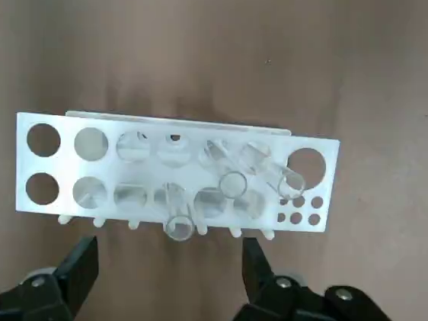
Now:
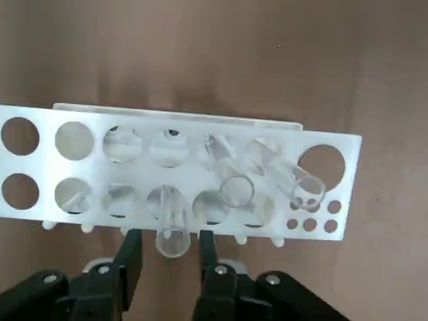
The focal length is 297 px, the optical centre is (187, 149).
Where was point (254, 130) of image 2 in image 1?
[247, 136]
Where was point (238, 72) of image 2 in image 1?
[233, 83]
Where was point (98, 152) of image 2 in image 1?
[112, 154]
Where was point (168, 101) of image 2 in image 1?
[170, 109]
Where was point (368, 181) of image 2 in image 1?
[350, 181]
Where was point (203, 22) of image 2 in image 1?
[202, 38]
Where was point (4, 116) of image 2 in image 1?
[29, 122]
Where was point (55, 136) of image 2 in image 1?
[74, 140]
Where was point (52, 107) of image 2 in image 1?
[65, 114]
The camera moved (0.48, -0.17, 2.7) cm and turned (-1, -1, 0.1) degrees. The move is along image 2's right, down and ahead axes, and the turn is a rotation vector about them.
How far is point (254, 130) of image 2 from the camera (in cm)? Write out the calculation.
Same point in image 1: (247, 136)
Lens distortion: small
Corrected for the turn = (247, 136) rotated by (1, 1, -0.1) degrees = (252, 131)
Disparity in x = 252 − 254 = -2 px, too small to triangulate
Depth ≈ 17.4 cm
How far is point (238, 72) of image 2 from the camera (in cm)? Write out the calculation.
Same point in image 1: (233, 83)
Lens distortion: small
Corrected for the turn = (233, 83) rotated by (1, 1, -0.1) degrees = (238, 77)
Disparity in y = 77 − 72 = 5 px, too small to triangulate
Depth ≈ 26.2 cm
